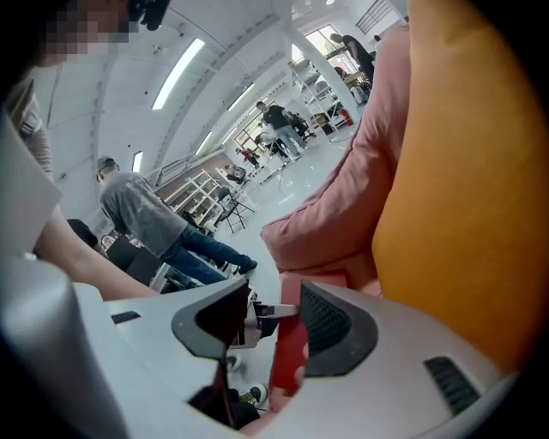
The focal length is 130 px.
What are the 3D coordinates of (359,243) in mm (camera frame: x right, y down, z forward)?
(214, 63, 283)

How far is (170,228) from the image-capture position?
0.759 meters

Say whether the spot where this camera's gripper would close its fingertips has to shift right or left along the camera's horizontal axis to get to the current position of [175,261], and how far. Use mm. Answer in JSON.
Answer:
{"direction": "left", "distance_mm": 692}

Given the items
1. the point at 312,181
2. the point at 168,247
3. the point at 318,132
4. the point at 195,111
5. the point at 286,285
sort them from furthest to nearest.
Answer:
the point at 318,132
the point at 195,111
the point at 312,181
the point at 168,247
the point at 286,285

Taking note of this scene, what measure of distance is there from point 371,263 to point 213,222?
4643mm

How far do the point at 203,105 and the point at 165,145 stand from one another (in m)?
1.511

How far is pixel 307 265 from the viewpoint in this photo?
358 mm

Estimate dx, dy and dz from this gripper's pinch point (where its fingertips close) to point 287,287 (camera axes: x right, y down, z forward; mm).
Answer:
(52, 166, 269)

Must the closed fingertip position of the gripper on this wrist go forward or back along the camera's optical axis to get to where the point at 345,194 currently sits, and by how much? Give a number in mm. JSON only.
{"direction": "forward", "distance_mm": 161}

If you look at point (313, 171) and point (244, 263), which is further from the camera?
point (313, 171)

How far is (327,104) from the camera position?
7.720 ft

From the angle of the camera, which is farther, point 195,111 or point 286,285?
point 195,111

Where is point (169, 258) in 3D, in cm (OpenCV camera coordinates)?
(-73.2, 28.8, 74.9)

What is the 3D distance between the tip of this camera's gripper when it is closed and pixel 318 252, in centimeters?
25.9

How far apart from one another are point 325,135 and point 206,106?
11.289 feet

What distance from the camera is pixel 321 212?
0.304 metres

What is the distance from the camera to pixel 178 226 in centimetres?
82.3

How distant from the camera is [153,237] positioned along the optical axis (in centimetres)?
68.6

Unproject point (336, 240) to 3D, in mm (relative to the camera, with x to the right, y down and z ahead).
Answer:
(156, 56, 297)

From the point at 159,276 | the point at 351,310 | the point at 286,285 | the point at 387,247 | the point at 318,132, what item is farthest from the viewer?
the point at 318,132

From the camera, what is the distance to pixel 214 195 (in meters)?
4.639

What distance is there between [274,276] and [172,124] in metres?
4.012

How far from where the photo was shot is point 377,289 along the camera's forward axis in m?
0.222

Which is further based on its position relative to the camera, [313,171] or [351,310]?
[313,171]

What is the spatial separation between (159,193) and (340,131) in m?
5.714

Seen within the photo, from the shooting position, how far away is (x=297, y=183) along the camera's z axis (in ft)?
7.153

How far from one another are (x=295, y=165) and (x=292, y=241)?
9.739 ft
